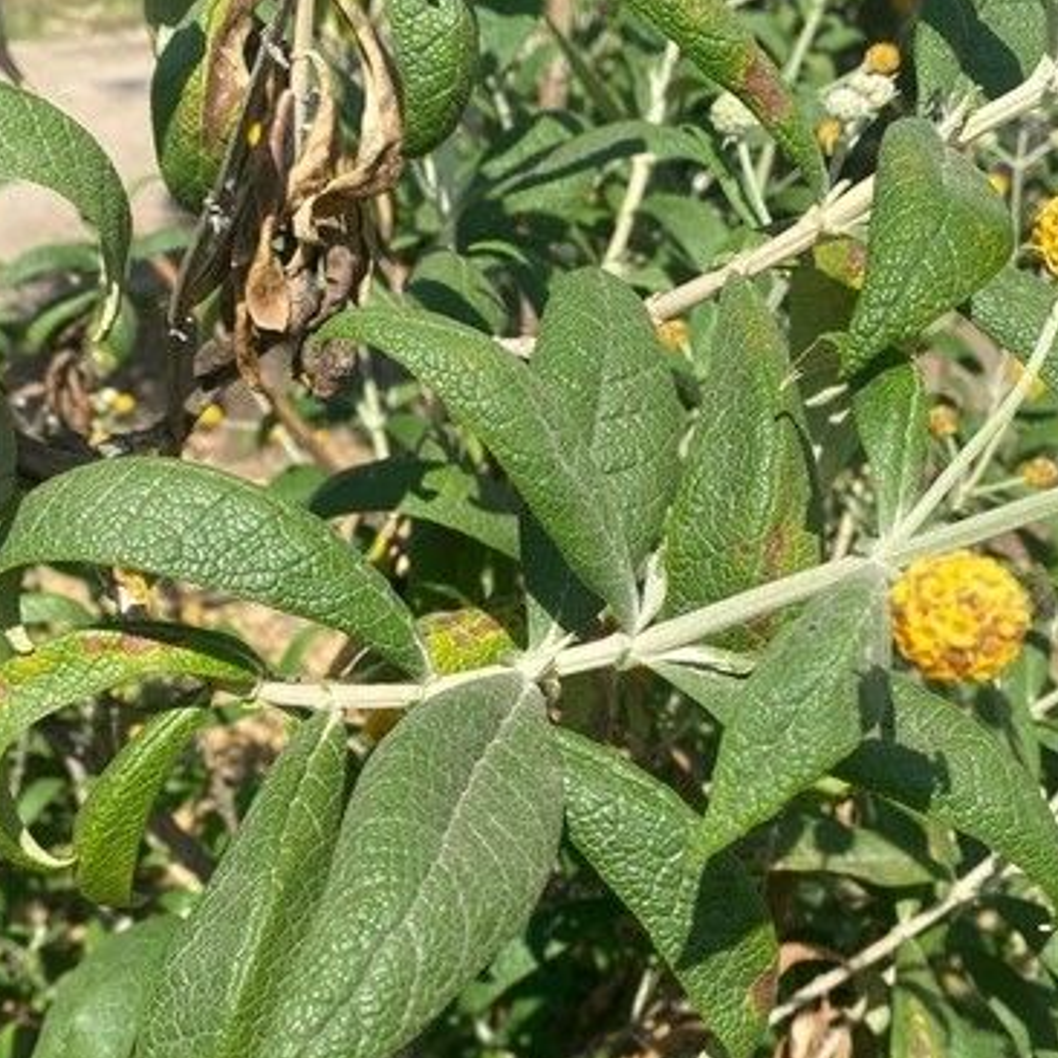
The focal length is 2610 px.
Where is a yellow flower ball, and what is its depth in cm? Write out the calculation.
Position in the image: (961, 617)
Endpoints: (891, 602), (1027, 628)
Apparent size = √((1027 − 891)² + (628 − 602)²) = 138 px
Actual size ≈ 1.9 cm
Depth = focal length × actual size ÷ apparent size = 2610 × 1.9 ÷ 138 = 35.9 cm
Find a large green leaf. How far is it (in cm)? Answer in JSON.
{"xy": [357, 935], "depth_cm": 33.6}
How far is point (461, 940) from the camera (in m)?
0.338
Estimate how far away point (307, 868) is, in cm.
36.4
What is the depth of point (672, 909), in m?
0.382
